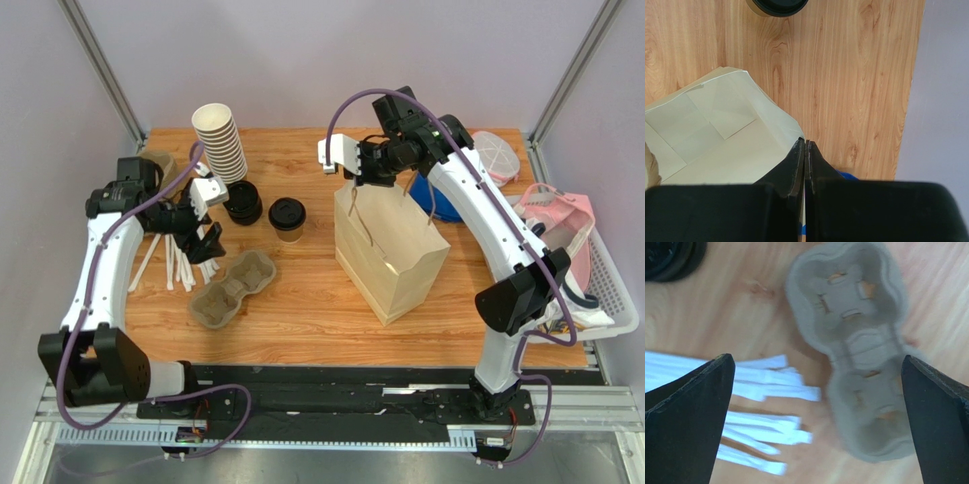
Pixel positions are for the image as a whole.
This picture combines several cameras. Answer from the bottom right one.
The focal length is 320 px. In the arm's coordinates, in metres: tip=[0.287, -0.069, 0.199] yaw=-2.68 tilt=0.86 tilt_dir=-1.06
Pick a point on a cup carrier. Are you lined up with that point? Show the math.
Cup carrier: at (848, 316)
Spot straight below the gripper: (828, 344)
Gap right in the image ≈ 0.019 m
Gap up in the image ≈ 0.027 m
Image right, in the arm's axes = (cos(yaw), sin(yaw)) = (cos(-2.68), sin(-2.68)) = (-0.895, -0.445)
Image up, in the arm's axes = (-sin(yaw), cos(yaw)) = (0.445, -0.895)
Move = gap right × image right + gap up × image up = 0.019 × (-0.895, -0.445) + 0.027 × (0.445, -0.895) = (-0.005, -0.033) m
New position = tip + move = (0.287, -0.069) + (-0.005, -0.033) = (0.282, -0.102) m
Length of the move = √((-0.005)² + (-0.033)²) = 0.033 m
Lined up (within 0.02 m)? 0.033 ≥ 0.02, so no
